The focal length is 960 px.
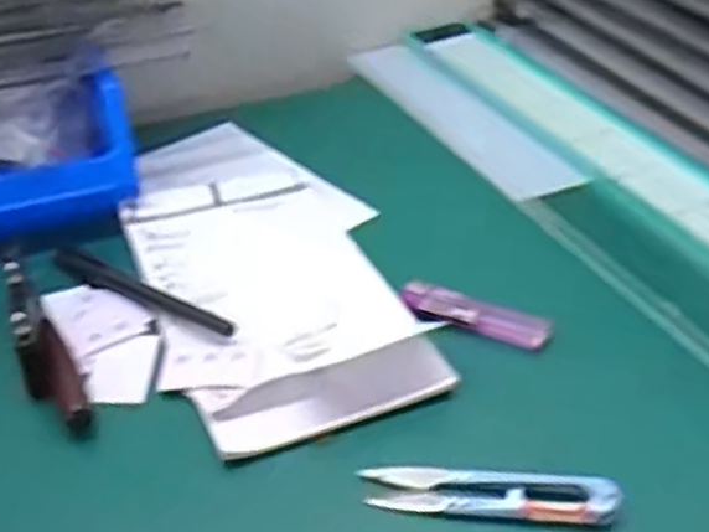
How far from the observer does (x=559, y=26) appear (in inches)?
28.33

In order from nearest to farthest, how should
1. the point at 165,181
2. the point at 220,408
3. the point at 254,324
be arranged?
the point at 220,408 < the point at 254,324 < the point at 165,181

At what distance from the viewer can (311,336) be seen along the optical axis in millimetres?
477

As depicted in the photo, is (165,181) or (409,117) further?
(409,117)

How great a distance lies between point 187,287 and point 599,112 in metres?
0.31

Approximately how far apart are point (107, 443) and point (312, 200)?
0.20 metres

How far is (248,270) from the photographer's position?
0.52m

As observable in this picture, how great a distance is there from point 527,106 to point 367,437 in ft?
1.03

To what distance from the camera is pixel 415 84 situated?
717mm

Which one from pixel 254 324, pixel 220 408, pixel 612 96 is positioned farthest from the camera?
pixel 612 96

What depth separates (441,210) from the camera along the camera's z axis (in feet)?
1.88

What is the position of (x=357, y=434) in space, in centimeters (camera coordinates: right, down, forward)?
(0.1, 7.7, 44.0)

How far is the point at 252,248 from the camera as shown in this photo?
53.6 centimetres

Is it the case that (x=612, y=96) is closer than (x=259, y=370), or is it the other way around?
(x=259, y=370)

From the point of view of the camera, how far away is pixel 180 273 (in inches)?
20.54

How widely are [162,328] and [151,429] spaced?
0.06m

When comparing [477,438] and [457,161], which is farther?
[457,161]

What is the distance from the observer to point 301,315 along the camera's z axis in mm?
487

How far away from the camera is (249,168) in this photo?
612 millimetres

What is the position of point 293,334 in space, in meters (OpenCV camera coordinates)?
(-0.030, 0.034, 0.477)

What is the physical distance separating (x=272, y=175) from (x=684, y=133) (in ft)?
0.85

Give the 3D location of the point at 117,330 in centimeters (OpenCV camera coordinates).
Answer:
(-12.1, 3.3, 48.8)

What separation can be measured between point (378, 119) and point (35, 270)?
265mm
